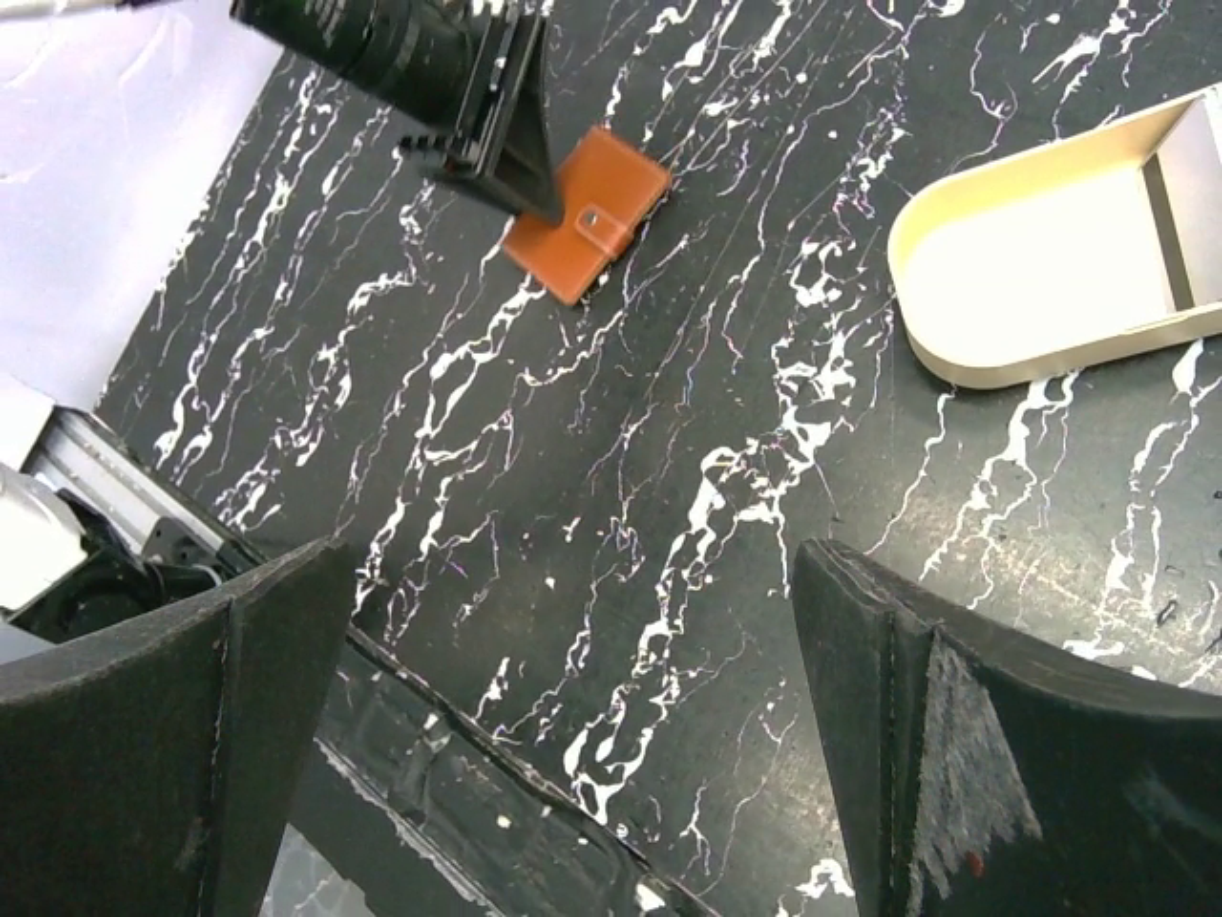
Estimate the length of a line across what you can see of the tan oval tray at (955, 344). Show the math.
Real size ≈ 10.7 cm
Edges: (1042, 146), (1099, 362)
Size in the image = √((1099 − 1042)² + (362 − 146)²) = 223 px
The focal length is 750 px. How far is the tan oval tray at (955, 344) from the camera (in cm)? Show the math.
Depth = focal length × real size / size in the image = 750 × 10.7 / 223 = 36.0 cm
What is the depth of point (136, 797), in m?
0.078
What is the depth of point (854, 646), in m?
0.115
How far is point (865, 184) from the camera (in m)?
0.429
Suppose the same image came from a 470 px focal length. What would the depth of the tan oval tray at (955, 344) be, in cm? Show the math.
Depth = focal length × real size / size in the image = 470 × 10.7 / 223 = 22.6 cm
